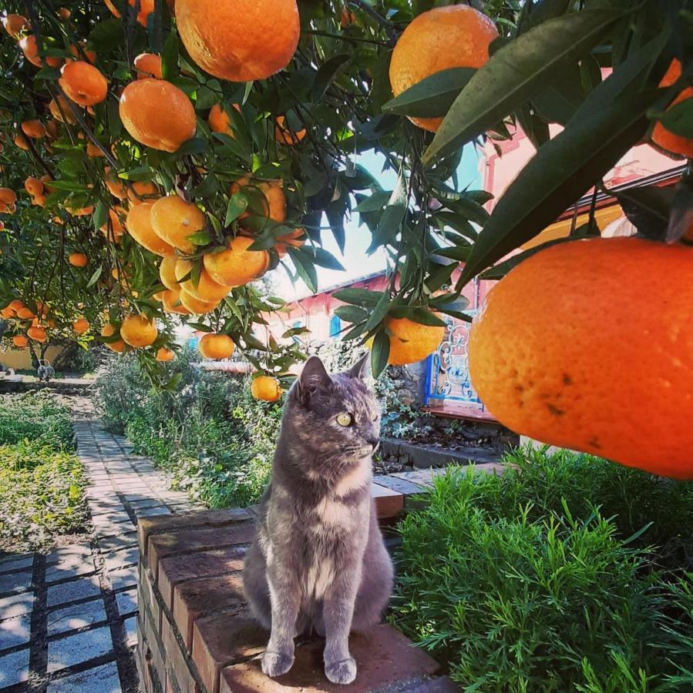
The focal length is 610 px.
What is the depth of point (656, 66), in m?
0.275
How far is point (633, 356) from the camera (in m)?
0.276
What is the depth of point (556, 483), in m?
0.945
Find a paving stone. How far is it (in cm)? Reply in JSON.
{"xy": [79, 648], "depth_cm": 114.7}
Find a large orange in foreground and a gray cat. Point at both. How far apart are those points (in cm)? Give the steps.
Large orange in foreground: at (440, 48), depth ≈ 35.5 cm
Gray cat: at (321, 523), depth ≈ 66.9 cm
Gap in the image plane ≈ 37.5 cm
Depth gap = 66.9 - 35.5 = 31.4 cm
Distance = √(gap in the image plane² + depth gap²) = √(37.5² + 31.4²) = 48.9 cm
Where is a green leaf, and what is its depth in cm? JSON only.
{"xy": [517, 75], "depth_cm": 28.4}
